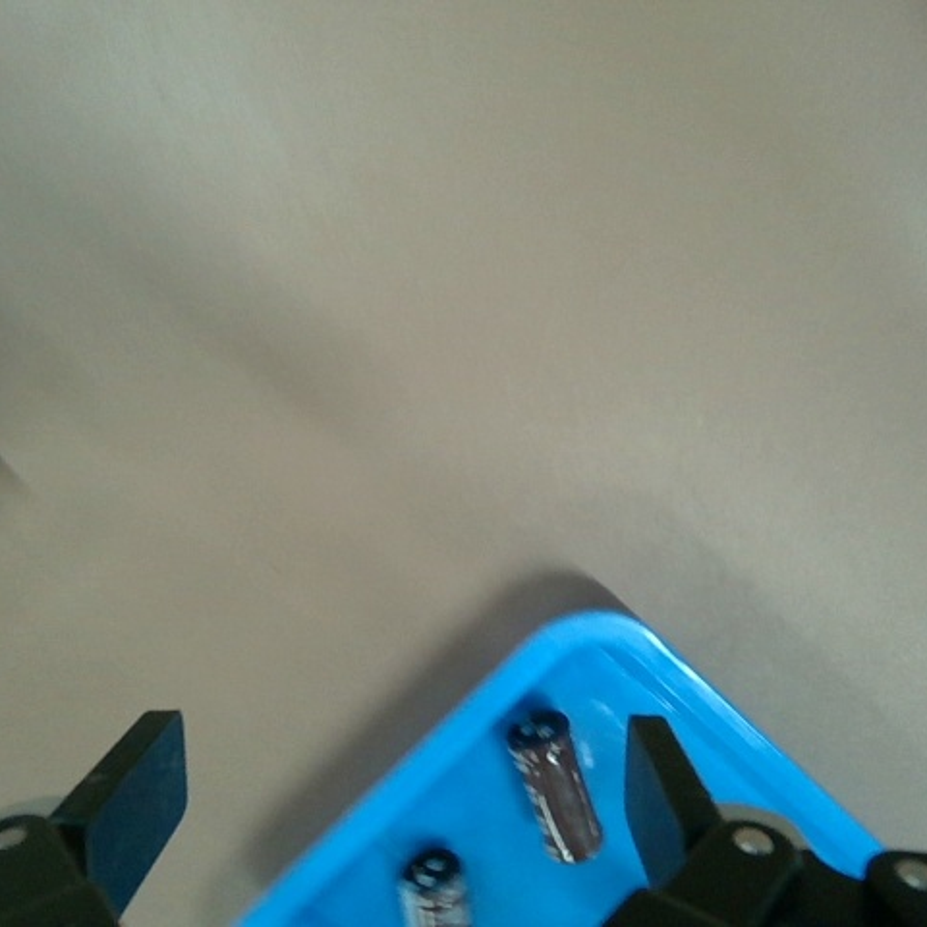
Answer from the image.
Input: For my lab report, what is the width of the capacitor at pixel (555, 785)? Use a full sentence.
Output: The width of the capacitor at pixel (555, 785) is 24 mm.
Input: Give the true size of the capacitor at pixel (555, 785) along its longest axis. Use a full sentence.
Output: The maximum extent of the capacitor at pixel (555, 785) is roughly 67 mm.
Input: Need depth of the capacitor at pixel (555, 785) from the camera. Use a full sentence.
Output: Relative to the camera, the capacitor at pixel (555, 785) sits at a depth of 319 mm.
